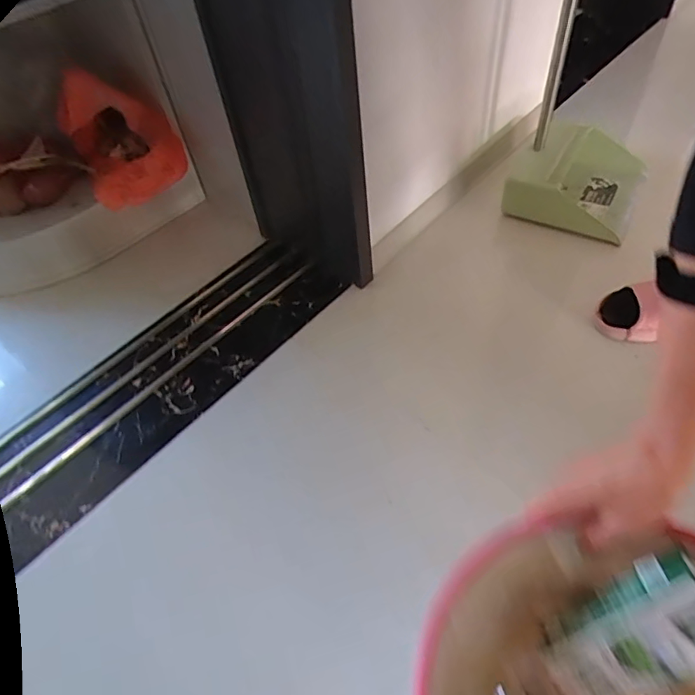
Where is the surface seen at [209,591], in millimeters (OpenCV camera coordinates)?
(-201, 354, 697)

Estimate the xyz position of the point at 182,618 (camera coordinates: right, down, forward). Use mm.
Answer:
(-233, 384, 680)

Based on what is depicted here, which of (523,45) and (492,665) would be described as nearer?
(492,665)

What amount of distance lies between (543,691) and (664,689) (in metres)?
0.08

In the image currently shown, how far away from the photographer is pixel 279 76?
73.5 cm

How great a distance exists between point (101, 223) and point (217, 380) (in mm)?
486

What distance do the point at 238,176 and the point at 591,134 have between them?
780mm

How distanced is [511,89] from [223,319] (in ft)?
2.60

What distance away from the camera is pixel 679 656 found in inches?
12.47

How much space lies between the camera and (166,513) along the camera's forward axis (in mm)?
705

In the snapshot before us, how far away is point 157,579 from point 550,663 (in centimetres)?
54.5

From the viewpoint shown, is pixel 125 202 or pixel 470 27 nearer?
pixel 470 27

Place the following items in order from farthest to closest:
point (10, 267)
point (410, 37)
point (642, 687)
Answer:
1. point (10, 267)
2. point (410, 37)
3. point (642, 687)

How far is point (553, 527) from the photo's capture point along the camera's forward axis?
36.0cm

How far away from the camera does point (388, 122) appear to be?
2.658ft

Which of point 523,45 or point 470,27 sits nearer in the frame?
point 470,27

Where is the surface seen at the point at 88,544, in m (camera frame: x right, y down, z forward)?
(-0.359, 0.274, 0.667)

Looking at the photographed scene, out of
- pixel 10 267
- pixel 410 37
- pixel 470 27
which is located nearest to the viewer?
pixel 410 37

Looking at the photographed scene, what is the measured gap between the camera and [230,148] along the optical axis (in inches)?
40.73

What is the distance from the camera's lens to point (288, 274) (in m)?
0.97

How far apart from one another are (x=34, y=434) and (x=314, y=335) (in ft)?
1.58

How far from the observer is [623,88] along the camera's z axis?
5.052ft

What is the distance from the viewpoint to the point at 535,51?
1.04 meters
